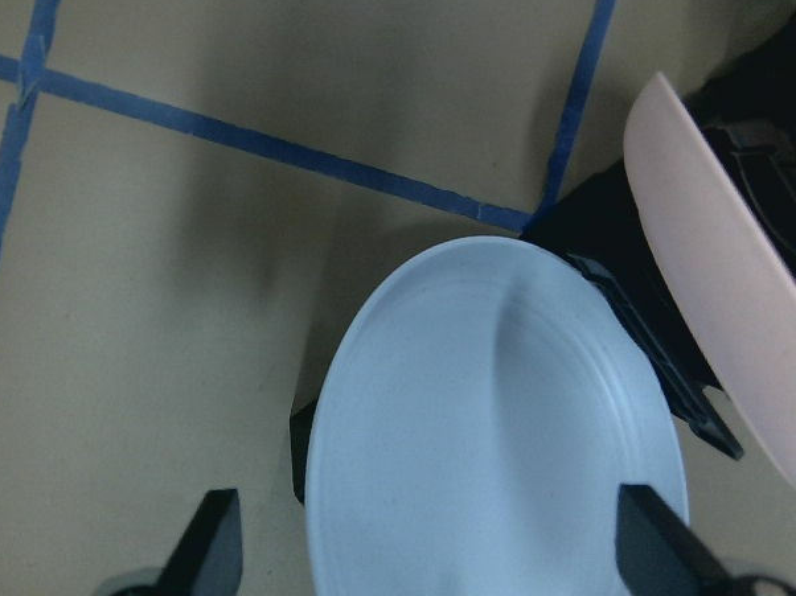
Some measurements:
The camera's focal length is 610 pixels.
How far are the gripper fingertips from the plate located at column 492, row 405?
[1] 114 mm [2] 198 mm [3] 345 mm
1
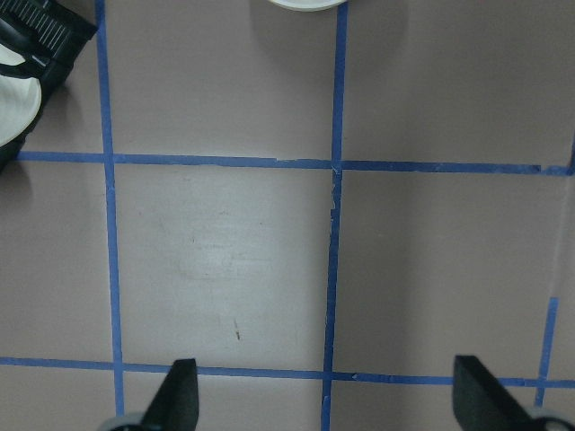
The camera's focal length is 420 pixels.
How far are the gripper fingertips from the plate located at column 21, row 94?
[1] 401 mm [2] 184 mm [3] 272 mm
1
